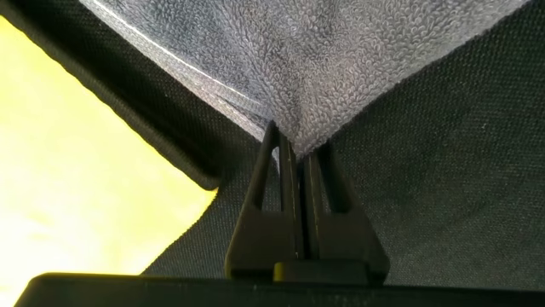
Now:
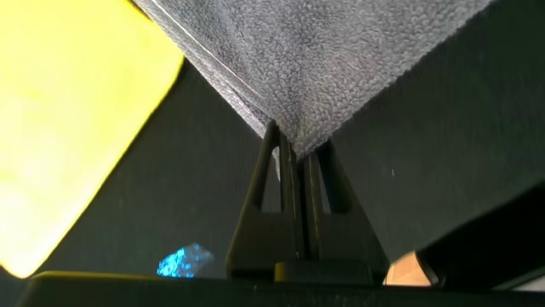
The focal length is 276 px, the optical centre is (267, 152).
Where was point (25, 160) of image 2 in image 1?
[20, 279]
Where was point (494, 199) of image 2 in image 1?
out of view
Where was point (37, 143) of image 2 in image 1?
[34, 265]
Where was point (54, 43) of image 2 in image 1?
[60, 177]
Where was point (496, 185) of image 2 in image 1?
out of view
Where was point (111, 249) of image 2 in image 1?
out of view
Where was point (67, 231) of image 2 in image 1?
out of view
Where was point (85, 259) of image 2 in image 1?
out of view
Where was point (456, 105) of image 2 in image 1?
[531, 262]
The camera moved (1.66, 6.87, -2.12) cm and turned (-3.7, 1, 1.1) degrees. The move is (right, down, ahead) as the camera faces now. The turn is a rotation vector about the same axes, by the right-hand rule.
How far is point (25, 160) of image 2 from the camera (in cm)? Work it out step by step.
Same point in image 1: (20, 279)
Lens distortion: small
Corrected for the turn = (20, 279) rotated by (3.7, -1, -1.1) degrees = (21, 264)
Shift in y = 264 - 160 = 104 px
Pixels from centre = 264 - 152 = 112 px
Depth = (focal length * move down - pixels from centre * move ahead) / shift = (276 * 6.87 - 112 * (-2.12)) / 104 = (1896.12 - (-237.44)) / 104 = 2133.56 / 104 = 20.5 cm
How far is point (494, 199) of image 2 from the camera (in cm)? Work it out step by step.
Same point in image 1: out of view, so can't triangulate
Estimated depth ~ 18.7 cm
